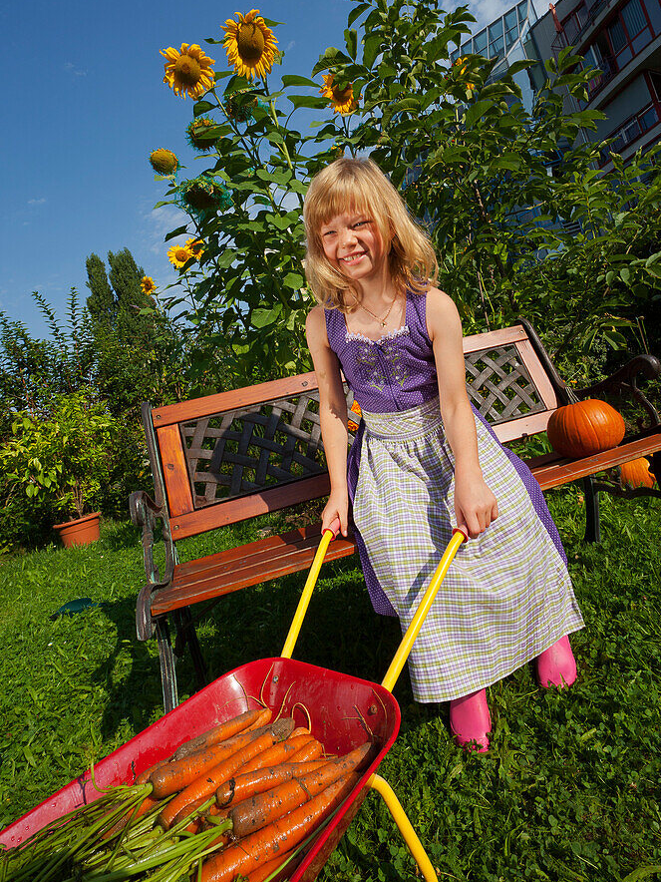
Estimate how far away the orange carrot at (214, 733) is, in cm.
132.6
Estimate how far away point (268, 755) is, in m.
1.256
